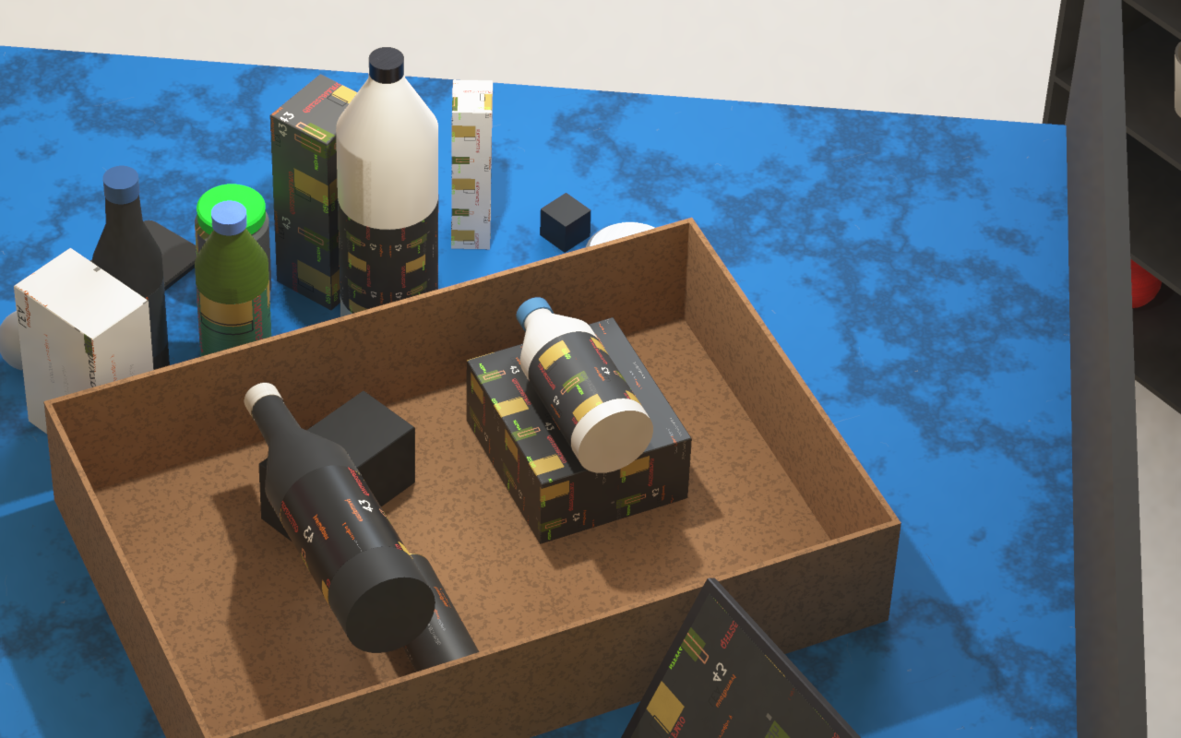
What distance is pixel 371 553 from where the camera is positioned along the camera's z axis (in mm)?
2915

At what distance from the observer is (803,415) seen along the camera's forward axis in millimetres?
3136

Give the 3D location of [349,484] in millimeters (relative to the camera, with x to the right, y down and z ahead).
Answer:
(-195, 94, 2985)

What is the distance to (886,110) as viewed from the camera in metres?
4.86

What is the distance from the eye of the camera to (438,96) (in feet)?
11.68

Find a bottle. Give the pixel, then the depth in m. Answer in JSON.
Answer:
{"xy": [340, 531], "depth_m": 2.939}

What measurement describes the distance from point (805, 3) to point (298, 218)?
1842mm

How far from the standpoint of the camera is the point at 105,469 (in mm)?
3161

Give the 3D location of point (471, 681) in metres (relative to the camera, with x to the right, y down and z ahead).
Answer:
(-0.094, 0.247, 2.913)

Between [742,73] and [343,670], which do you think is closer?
[343,670]

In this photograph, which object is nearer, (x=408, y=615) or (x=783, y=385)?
(x=408, y=615)

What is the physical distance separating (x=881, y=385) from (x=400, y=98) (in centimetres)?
51.5

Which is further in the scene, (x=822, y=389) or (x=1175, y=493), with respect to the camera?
(x=1175, y=493)

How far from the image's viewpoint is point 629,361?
3.20 metres

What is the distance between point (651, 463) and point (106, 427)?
46.4 cm

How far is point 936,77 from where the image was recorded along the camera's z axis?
16.098 feet

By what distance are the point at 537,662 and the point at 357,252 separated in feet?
1.55

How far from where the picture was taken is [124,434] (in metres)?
3.14
